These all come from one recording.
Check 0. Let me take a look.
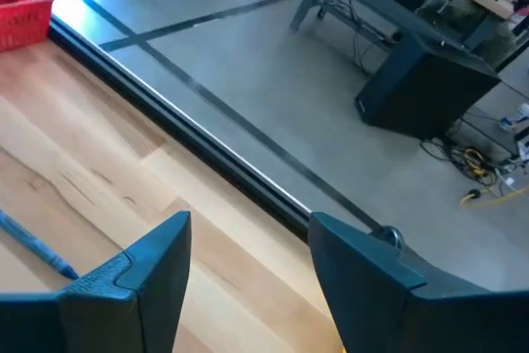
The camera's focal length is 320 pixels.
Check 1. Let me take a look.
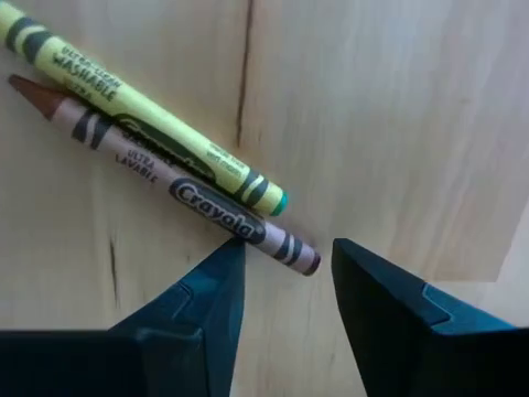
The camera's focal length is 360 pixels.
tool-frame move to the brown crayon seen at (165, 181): 0.04 m left, 0.03 m up and 0.01 m back
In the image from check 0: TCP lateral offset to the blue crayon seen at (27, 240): 0.16 m left
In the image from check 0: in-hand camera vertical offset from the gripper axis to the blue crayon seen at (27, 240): 0.07 m down
